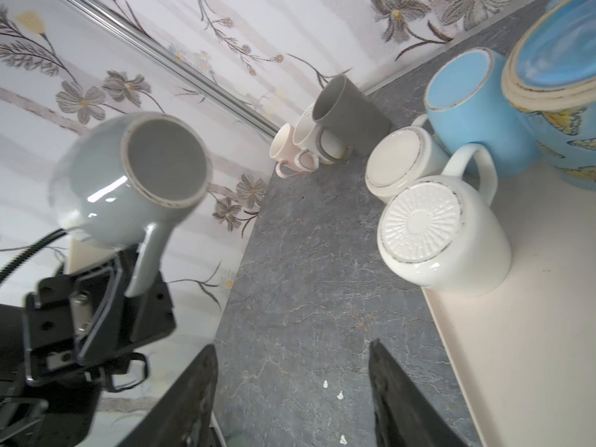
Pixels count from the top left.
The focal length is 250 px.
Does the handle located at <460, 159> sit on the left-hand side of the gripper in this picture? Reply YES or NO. NO
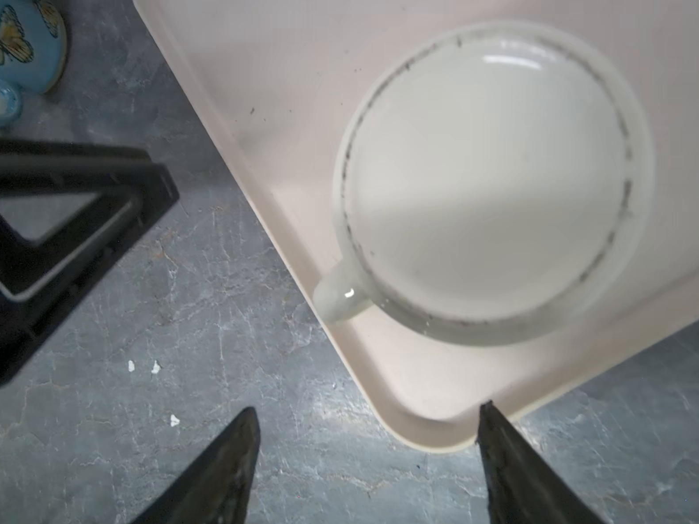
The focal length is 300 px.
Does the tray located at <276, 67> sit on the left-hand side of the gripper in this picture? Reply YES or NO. YES
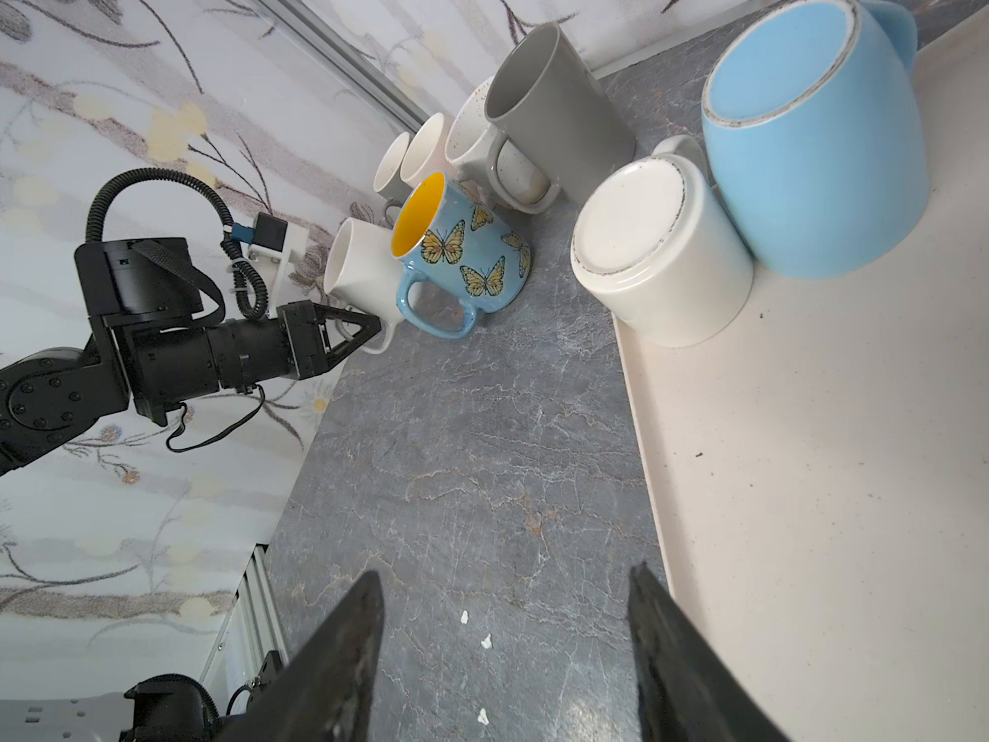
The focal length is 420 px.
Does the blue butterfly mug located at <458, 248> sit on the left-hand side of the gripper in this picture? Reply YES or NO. YES
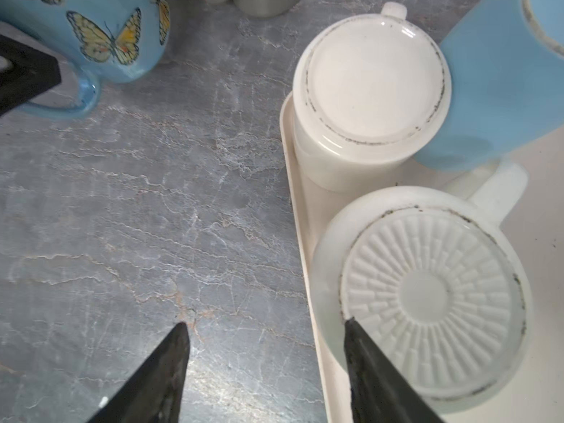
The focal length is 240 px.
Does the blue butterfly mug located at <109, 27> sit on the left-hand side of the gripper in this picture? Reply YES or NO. YES
